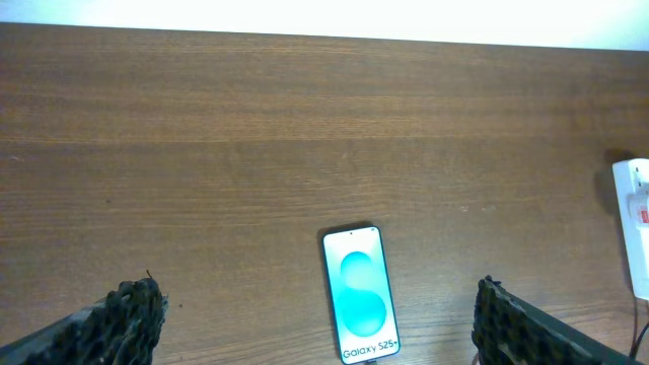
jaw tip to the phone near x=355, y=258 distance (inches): 12.7
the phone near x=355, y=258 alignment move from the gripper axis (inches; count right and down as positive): (1.5, 7.5)
